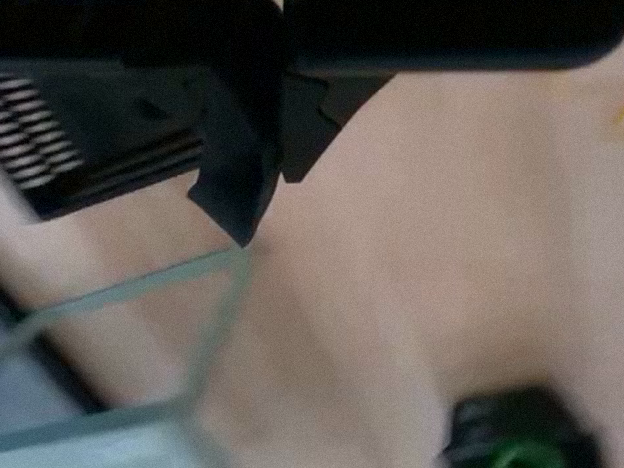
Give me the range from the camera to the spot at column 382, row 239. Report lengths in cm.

The range from the camera to the spot at column 382, row 239 is 29.6cm.

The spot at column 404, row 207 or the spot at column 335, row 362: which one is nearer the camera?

Between the spot at column 404, row 207 and the spot at column 335, row 362, the lens is nearest to the spot at column 404, row 207.

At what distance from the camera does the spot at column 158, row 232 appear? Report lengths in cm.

The estimated depth of the spot at column 158, row 232 from the camera is 32.1cm.

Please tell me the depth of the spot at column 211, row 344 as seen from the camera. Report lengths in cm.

From the lens, the spot at column 211, row 344 is about 22.5cm away.

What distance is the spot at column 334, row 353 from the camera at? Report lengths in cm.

The camera sees the spot at column 334, row 353 at a depth of 35.4cm.

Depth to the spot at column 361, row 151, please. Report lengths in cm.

The estimated depth of the spot at column 361, row 151 from the camera is 26.8cm.

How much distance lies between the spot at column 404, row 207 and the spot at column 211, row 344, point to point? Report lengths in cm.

The estimated distance from the spot at column 211, row 344 to the spot at column 404, row 207 is 14.7cm.

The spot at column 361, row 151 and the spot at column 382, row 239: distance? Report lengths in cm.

A string stretched from the spot at column 361, row 151 to the spot at column 382, row 239 would measure 6.4cm.

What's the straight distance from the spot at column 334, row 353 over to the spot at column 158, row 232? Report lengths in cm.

From the spot at column 334, row 353 to the spot at column 158, row 232 it is 16.9cm.

